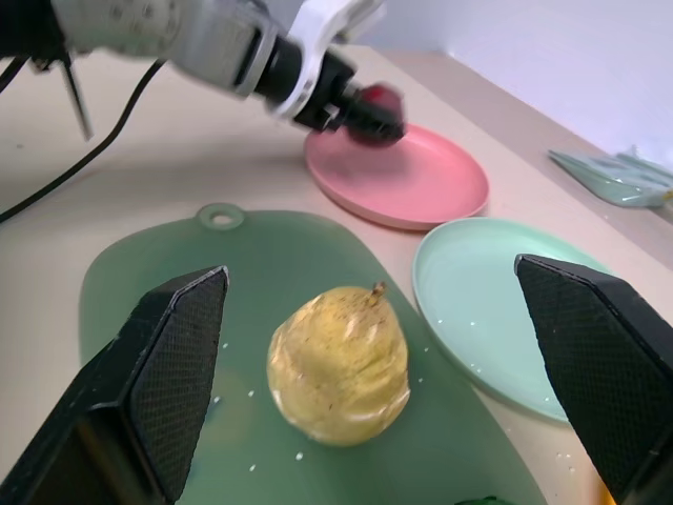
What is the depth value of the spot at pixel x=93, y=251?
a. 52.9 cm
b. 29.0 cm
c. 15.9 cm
b
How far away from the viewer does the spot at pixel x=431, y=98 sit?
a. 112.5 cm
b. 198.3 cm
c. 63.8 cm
c
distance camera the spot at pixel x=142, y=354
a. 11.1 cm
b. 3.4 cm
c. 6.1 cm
c
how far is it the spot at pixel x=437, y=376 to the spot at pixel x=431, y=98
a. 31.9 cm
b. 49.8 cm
b
